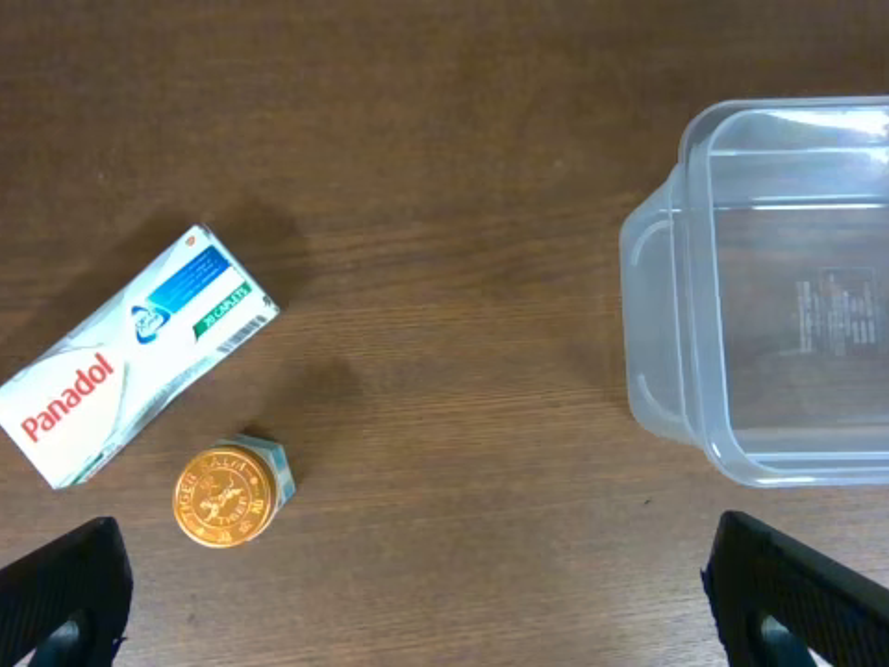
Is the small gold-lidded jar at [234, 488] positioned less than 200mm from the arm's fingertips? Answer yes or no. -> Yes.
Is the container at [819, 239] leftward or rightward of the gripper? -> Right.
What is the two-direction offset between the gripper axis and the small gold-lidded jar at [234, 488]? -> Left: 0.074m and down: 0.084m.
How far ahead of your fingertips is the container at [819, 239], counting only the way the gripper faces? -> 0.227m.
